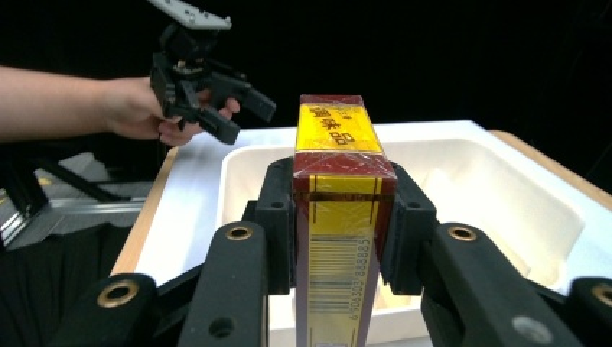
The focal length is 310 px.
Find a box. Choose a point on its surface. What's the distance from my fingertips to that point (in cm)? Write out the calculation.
Where the fingertips would meet: pixel (330, 191), depth ≈ 11.2 cm
Box: pixel (339, 210), depth ≈ 8.4 cm
Forward = object depth − fingertip depth = 8.4 − 11.2 = -2.8 cm
Right of the fingertips ≈ 0.0 cm
Down from the fingertips ≈ 0.3 cm
Distance = √(forward² + right² + down²) = √((-2.8)² + 0.0² + 0.3²) = 2.8 cm
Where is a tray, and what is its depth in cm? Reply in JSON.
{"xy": [521, 190], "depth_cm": 24.6}
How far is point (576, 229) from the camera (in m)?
0.202
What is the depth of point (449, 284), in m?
0.063
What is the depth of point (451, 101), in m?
1.139
